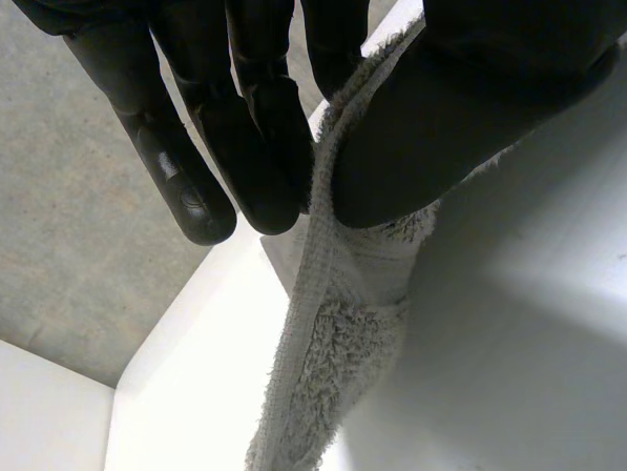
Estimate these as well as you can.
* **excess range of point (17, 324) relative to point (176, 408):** 0.170 m
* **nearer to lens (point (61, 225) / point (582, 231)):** point (582, 231)
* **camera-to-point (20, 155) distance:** 0.558 m
